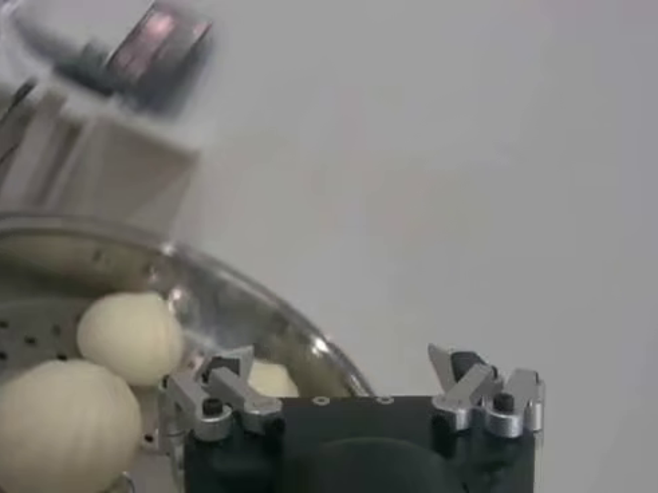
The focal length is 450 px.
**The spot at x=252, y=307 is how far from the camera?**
403 millimeters from the camera.

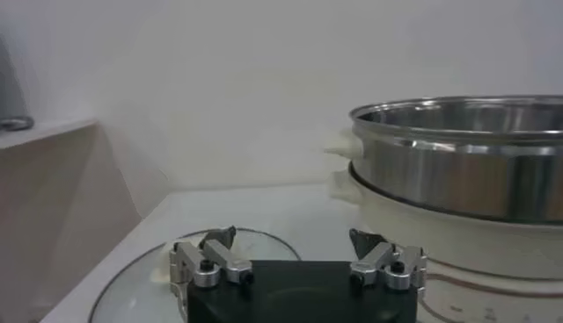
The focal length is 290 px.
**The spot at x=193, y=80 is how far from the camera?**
681 millimeters from the camera.

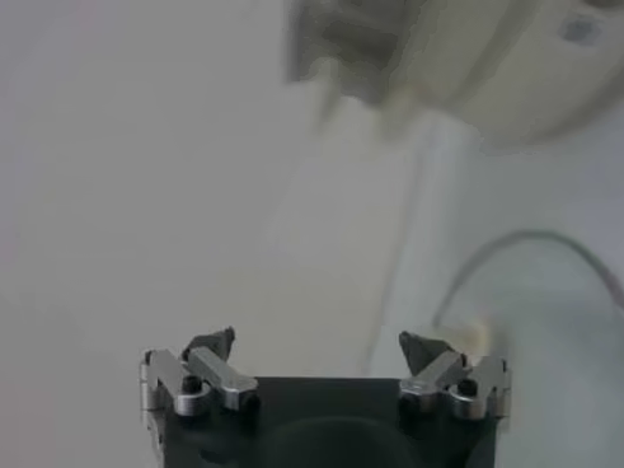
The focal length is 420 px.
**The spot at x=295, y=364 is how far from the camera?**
629 millimeters from the camera.

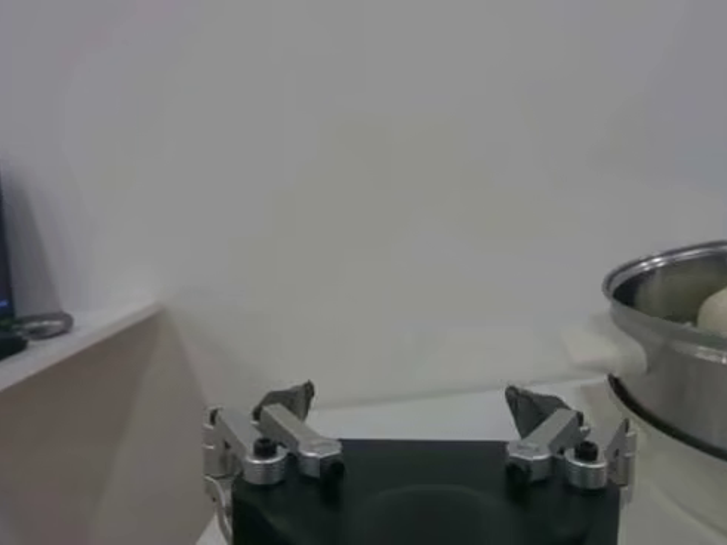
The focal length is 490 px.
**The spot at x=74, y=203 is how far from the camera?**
785 millimeters from the camera.

